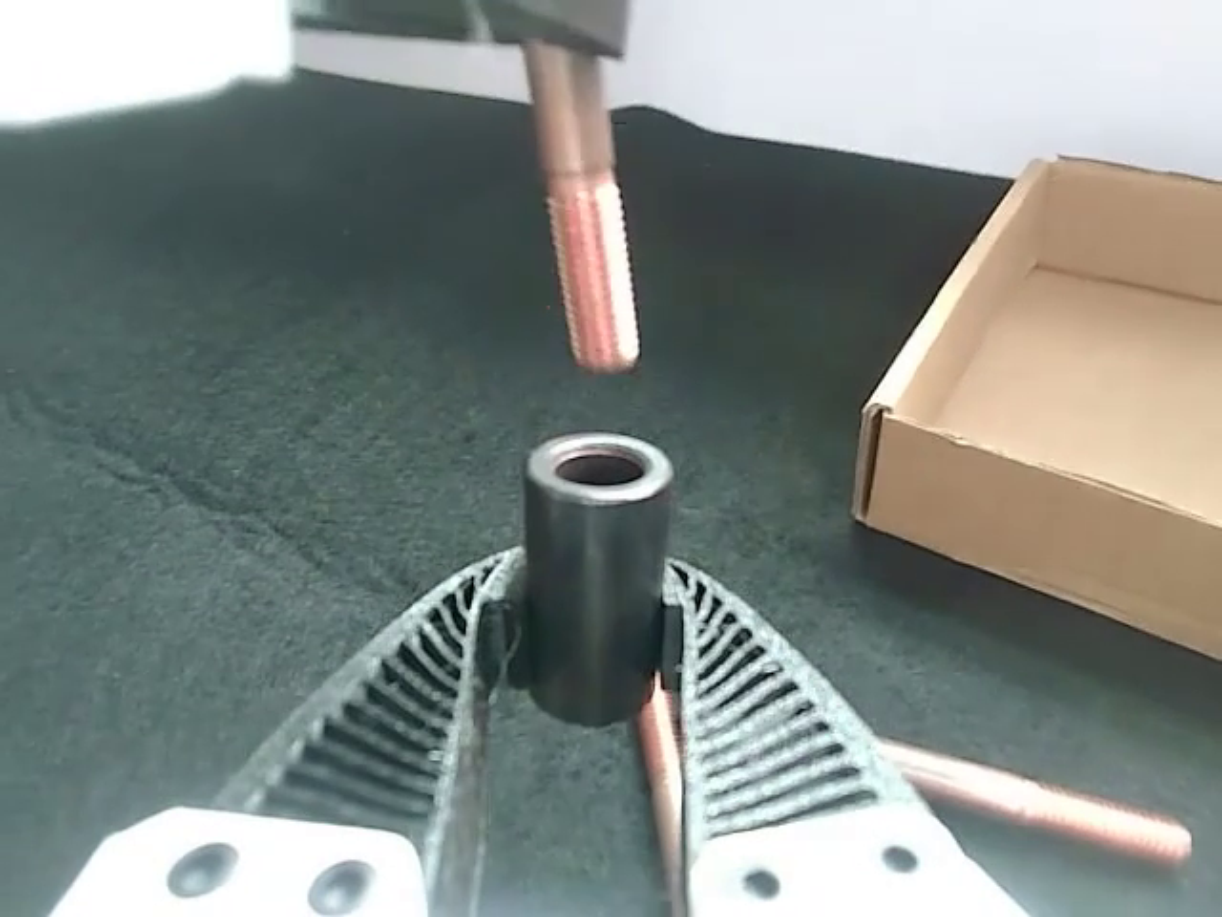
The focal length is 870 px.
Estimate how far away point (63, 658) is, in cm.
23.4
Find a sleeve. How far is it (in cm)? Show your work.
Location: (598, 572)
Opposite edges: (581, 724), (601, 432)
Size in the image = √((601 − 581)² + (724 − 432)²) = 293 px
Real size ≈ 4.0 cm
Depth = focal length × real size ÷ size in the image = 870 × 4.0 ÷ 293 = 11.9 cm
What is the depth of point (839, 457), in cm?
26.6
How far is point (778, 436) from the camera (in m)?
0.275
